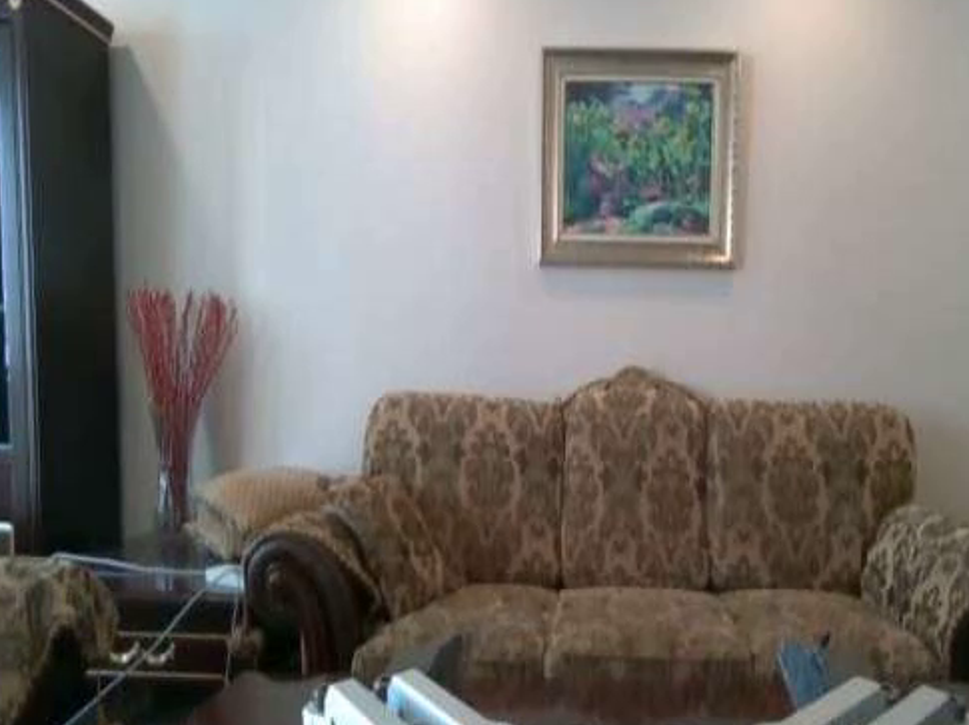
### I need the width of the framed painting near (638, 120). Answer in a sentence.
The span of the framed painting near (638, 120) from edge to edge is 78.7 centimeters.

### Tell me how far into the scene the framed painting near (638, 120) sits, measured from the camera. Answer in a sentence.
The framed painting near (638, 120) sits 266.7 centimeters from the camera.

